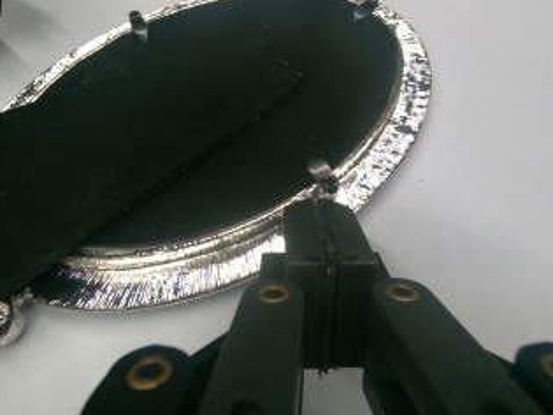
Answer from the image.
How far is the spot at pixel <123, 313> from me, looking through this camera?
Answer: Depth: 9.7 cm.
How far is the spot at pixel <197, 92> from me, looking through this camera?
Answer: Depth: 13.2 cm.
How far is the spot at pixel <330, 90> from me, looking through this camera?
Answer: Depth: 12.9 cm.
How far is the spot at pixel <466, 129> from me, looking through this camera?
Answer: Depth: 13.9 cm.
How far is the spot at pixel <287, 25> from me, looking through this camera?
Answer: Depth: 16.1 cm.
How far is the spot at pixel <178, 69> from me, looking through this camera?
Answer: Depth: 14.2 cm.
